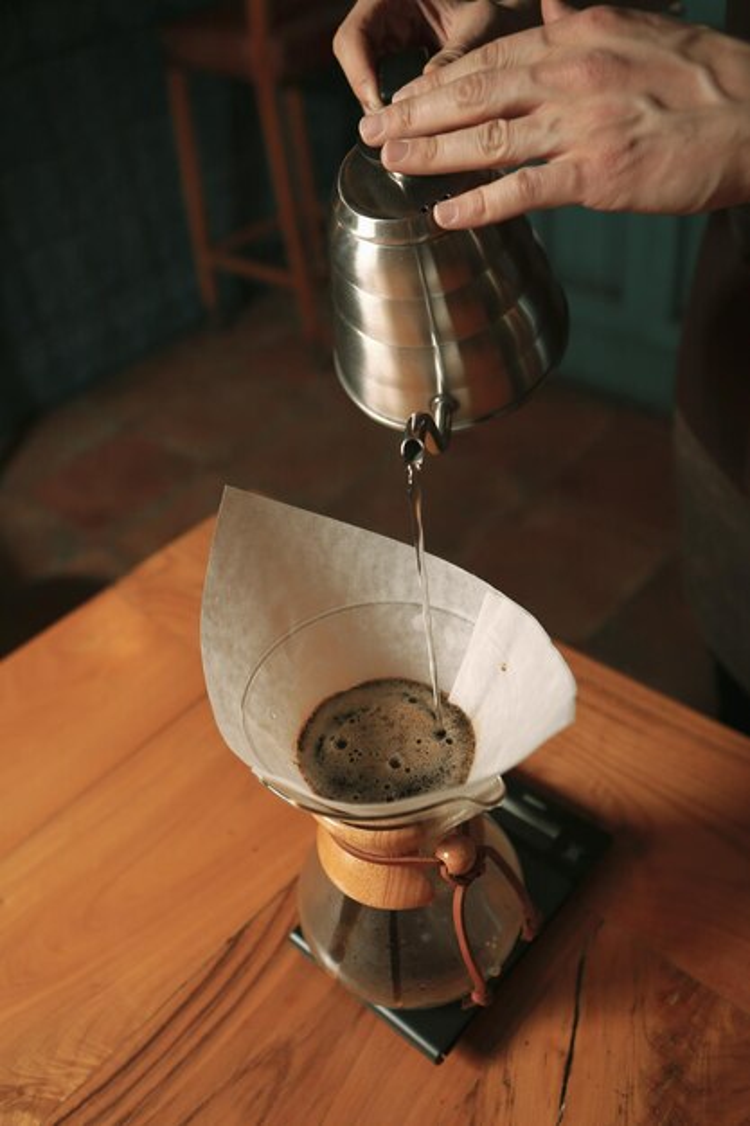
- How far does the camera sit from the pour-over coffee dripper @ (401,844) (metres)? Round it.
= 0.78
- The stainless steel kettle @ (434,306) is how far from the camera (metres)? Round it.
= 0.76
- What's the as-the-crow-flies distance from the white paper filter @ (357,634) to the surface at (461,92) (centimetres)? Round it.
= 28
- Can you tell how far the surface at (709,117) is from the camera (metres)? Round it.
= 0.78
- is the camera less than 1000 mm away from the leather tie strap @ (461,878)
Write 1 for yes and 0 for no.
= 1
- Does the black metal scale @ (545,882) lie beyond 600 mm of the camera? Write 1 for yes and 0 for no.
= 1
